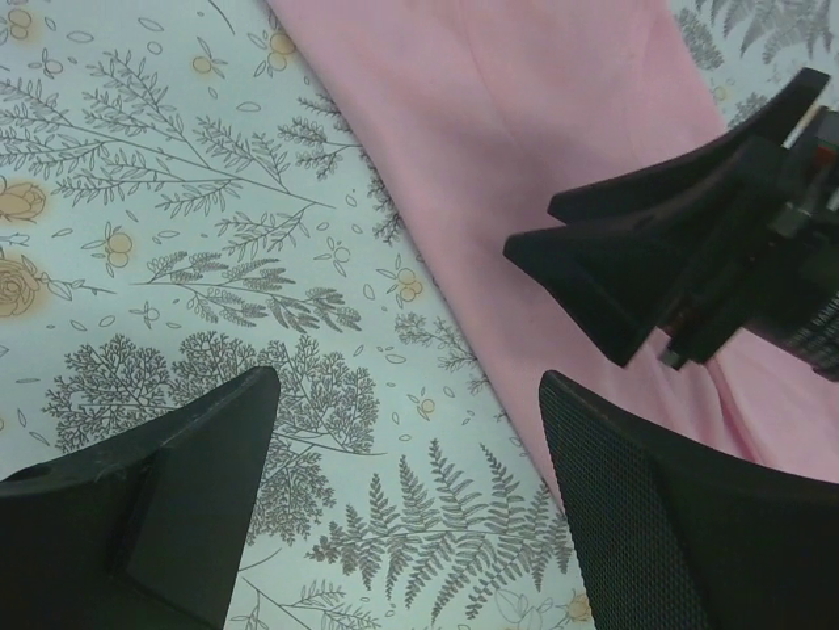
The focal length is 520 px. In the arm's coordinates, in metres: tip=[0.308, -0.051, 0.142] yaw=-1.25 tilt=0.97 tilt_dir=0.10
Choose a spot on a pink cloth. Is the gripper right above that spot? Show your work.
Pink cloth: at (485, 105)
Where the gripper would land: (331, 366)
Gap right in the picture ≈ 0.086 m
Gap up in the picture ≈ 0.151 m
Picture right, in the arm's axes = (cos(yaw), sin(yaw)) = (cos(-1.25), sin(-1.25)) = (0.315, -0.949)
Picture up, in the arm's axes = (-sin(yaw), cos(yaw)) = (0.949, 0.315)
Move = gap right × picture right + gap up × picture up = 0.086 × (0.315, -0.949) + 0.151 × (0.949, 0.315) = (0.170, -0.034) m
New position = tip + move = (0.308, -0.051) + (0.170, -0.034) = (0.478, -0.085) m
Length of the move = √(0.170² + (-0.034)²) = 0.173 m
Lined up (within 0.02 m)? 0.173 ≥ 0.02, so no
